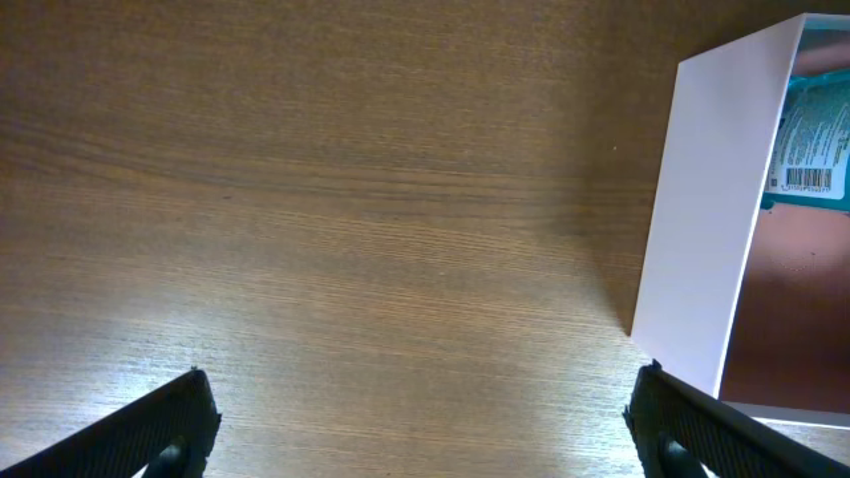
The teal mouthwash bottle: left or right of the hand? right
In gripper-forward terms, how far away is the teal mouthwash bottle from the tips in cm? approximately 13 centimetres
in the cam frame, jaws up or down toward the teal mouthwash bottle up
